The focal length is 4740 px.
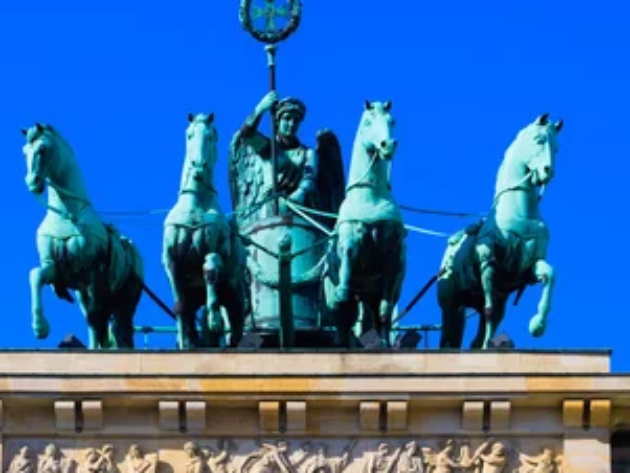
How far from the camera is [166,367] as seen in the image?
1813 inches

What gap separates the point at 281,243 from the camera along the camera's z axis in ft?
157

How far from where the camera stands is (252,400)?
4600 cm

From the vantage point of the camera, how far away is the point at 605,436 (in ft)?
151

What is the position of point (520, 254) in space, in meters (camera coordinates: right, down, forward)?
(2.05, 0.18, 47.32)

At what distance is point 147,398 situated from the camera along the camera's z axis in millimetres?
45933

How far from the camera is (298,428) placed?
46.1 metres

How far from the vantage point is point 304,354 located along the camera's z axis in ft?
151

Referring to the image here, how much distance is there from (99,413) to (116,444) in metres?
0.36

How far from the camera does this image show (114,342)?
48462 mm

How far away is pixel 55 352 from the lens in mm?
46210

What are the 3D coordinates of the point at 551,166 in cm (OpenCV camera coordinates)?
(236, -70, 4729)

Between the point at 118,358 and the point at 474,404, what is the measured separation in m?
3.49

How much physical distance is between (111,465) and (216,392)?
4.08 feet

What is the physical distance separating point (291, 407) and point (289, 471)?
0.63 meters

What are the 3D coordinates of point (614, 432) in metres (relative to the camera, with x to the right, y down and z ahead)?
(2.92, 1.91, 46.30)

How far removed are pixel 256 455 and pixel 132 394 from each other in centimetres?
134

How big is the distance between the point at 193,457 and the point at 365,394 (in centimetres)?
177
